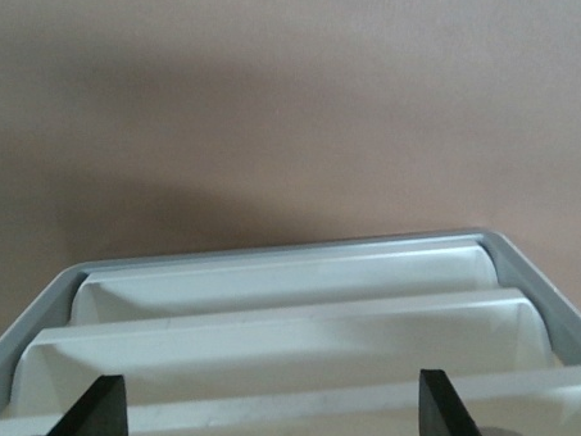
Of the stacked drawer fronts @ column 278, row 345 and the point at column 100, row 117, the one farther from the camera is the point at column 100, row 117.
The estimated depth of the point at column 413, row 49 from the camera is 28.0 centimetres.
From the look of it, the point at column 73, row 291 is 31.0 centimetres from the camera.
The stacked drawer fronts @ column 278, row 345 and the point at column 408, row 434 sit about 8.5 centimetres from each other.
From where the picture was taken, the point at column 41, row 209 is about 31.7 centimetres away.
